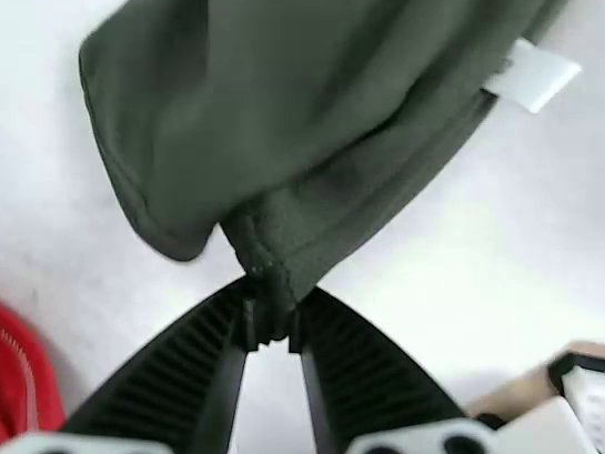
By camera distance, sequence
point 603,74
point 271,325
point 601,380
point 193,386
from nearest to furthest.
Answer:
point 193,386 < point 271,325 < point 603,74 < point 601,380

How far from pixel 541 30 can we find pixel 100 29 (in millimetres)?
168

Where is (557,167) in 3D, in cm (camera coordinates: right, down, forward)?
(10.8, -2.5, 21.3)

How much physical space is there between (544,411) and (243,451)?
0.518 feet

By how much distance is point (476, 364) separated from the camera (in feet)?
0.830

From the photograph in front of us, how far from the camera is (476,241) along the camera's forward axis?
22.8 cm

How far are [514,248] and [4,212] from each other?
0.771 feet

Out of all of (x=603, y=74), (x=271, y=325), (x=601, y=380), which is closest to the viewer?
(x=271, y=325)

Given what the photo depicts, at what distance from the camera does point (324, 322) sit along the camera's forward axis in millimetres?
116

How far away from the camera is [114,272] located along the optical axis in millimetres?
243

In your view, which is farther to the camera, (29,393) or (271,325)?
(29,393)

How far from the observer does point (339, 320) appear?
0.381 feet

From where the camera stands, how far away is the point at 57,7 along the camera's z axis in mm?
198

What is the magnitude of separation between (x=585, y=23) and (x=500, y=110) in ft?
0.142

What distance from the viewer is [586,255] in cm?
22.8

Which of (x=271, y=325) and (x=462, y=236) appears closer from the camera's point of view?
(x=271, y=325)

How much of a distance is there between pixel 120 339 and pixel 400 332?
0.142 meters

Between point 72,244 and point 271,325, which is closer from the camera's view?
point 271,325

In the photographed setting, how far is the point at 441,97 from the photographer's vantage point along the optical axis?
7.11 inches

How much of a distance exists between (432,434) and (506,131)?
16.3 centimetres

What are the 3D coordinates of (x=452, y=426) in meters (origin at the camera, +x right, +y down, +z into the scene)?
(0.023, 0.031, 0.078)

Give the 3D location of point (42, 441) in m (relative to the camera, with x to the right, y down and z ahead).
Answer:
(-0.038, 0.031, 0.074)

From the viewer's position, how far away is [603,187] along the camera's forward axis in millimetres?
215
